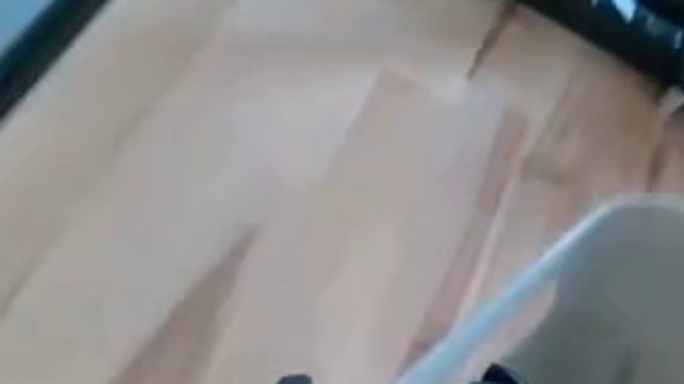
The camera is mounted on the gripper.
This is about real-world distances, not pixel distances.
Between pixel (342, 322) and pixel (78, 146), the distance is 14.5cm.
From the lens, pixel (627, 184) is about 46.1cm away.
The range from the camera to pixel (95, 121) is 37.0cm.
From the lens, pixel (15, 286) is about 31.5cm away.
The range from the camera to pixel (342, 322) is 35.4cm.
